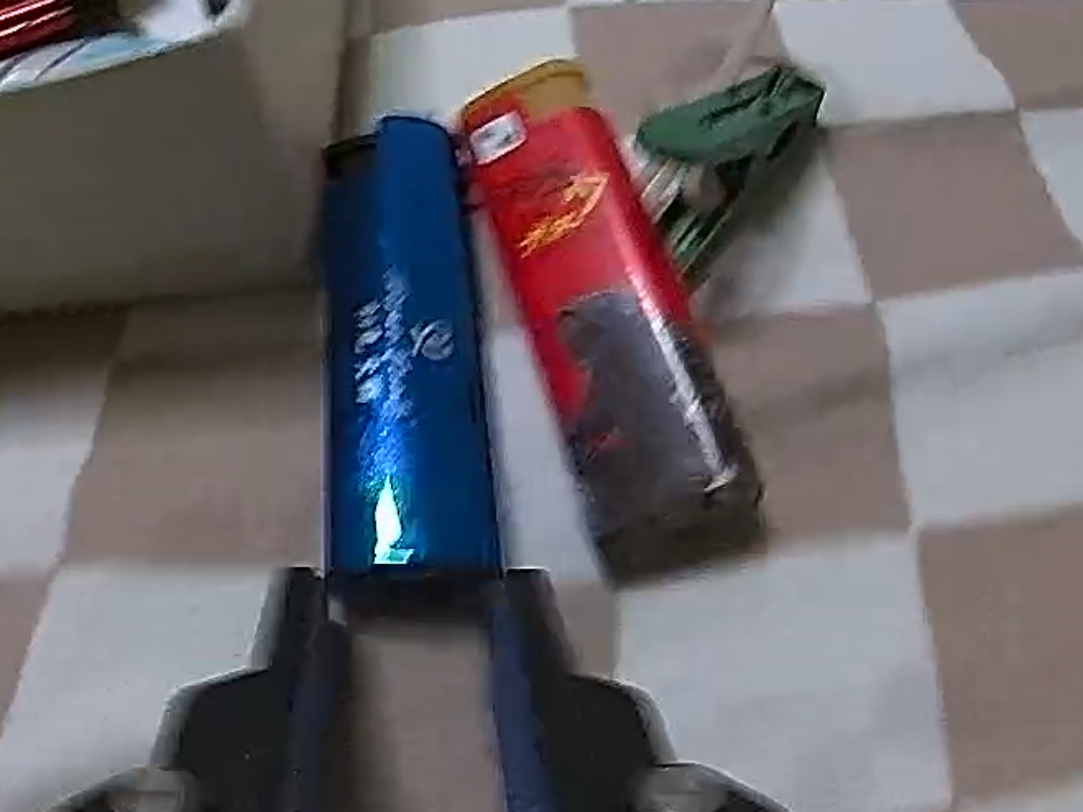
Operator: From the viewpoint of someone looking back toward the camera, is the red-and-black lighter right of the glossy blue cylindrical tube? Return JSON.
Robot: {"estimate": "no"}
Operator: If I exchange the positions of the glossy blue cylindrical tube and the red-and-black lighter, which way does the red-and-black lighter travel in this photo, right or left? Return JSON.
Robot: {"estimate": "left"}
